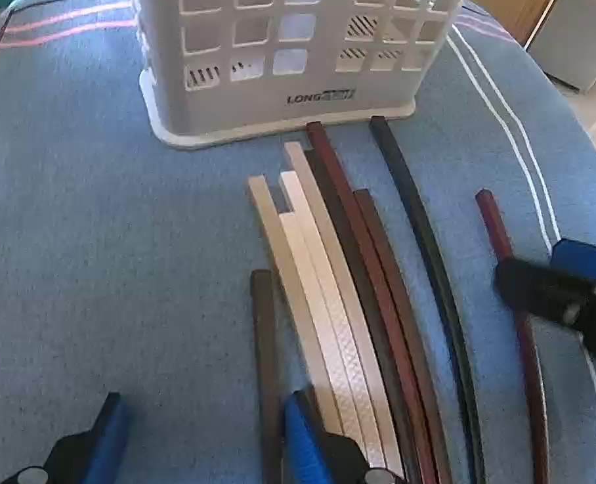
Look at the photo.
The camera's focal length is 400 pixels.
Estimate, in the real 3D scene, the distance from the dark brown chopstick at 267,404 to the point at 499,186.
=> roughly 20.3 cm
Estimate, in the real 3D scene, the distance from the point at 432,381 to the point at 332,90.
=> roughly 15.6 cm
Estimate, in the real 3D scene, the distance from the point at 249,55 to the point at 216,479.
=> roughly 17.9 cm
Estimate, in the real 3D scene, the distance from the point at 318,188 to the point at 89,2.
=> roughly 23.8 cm
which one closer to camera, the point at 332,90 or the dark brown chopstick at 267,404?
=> The dark brown chopstick at 267,404 is closest.
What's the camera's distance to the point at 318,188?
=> I'd estimate 20.6 cm.
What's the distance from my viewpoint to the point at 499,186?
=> Looks like 24.4 cm.
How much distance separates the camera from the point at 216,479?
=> Its depth is about 13.0 cm.
